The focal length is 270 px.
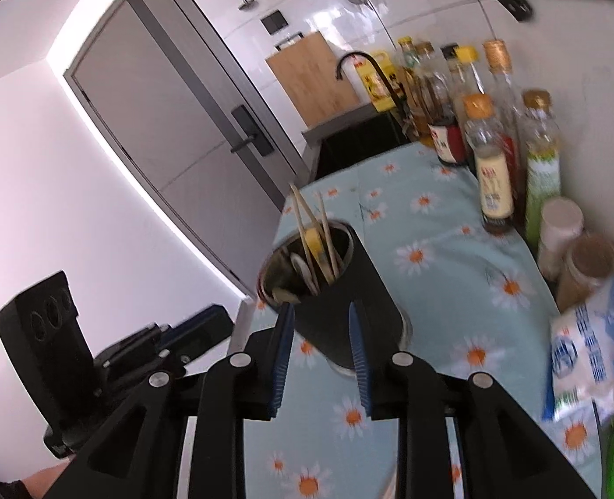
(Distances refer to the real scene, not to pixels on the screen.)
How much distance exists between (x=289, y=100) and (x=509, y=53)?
3.258 feet

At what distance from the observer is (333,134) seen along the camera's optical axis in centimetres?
102.9

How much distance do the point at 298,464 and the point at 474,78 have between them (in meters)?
0.552

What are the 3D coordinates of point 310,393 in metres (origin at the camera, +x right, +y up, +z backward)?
(0.003, -0.189, -0.319)

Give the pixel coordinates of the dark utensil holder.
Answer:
(344, 299)

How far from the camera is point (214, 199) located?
145.1 centimetres

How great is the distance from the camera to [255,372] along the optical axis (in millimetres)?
78

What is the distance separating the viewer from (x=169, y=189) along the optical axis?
55.61 inches

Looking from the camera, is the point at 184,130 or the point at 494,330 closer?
the point at 494,330

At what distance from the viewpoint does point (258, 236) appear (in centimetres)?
160.6

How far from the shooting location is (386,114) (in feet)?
3.072

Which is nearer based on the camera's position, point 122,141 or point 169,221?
point 122,141

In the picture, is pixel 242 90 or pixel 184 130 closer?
pixel 242 90

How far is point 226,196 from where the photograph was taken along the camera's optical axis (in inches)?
56.22

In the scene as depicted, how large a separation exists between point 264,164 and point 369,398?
1309mm

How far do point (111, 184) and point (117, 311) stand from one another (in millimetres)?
718

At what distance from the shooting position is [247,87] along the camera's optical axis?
1004mm

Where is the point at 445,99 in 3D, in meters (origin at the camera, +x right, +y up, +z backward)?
(0.248, 0.273, -0.385)
